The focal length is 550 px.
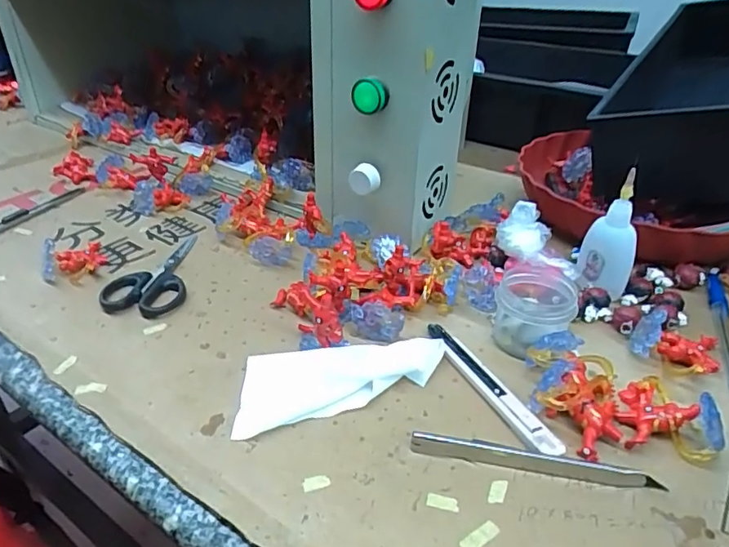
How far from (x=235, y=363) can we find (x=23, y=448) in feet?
3.161

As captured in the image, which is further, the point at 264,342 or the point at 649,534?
the point at 264,342

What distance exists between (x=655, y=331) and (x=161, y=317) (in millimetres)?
363

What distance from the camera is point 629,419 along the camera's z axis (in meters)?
0.341

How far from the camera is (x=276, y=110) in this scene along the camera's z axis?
68.2 centimetres

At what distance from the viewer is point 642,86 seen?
2.985ft

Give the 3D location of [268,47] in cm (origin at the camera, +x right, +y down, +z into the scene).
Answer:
(-15.7, -36.9, 88.4)

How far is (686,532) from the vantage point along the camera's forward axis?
284mm

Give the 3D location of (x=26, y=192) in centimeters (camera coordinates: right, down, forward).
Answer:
(-40.5, -9.7, 63.4)

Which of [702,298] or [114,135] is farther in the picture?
[114,135]

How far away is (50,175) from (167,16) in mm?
362

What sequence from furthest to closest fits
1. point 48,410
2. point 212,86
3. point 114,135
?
point 212,86
point 114,135
point 48,410

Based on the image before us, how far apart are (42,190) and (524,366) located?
1.914ft

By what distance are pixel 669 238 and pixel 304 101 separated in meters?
0.429

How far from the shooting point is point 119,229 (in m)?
0.553

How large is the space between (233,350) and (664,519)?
0.278 m

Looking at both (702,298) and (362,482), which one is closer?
(362,482)

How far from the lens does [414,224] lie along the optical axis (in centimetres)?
49.0

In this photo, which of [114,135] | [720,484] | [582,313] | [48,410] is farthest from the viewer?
[114,135]

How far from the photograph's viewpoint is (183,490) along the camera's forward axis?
0.298 m

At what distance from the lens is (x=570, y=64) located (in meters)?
1.025

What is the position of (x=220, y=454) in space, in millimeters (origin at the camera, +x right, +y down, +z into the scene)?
(-84, 105, 313)

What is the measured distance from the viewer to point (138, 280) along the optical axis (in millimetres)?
461
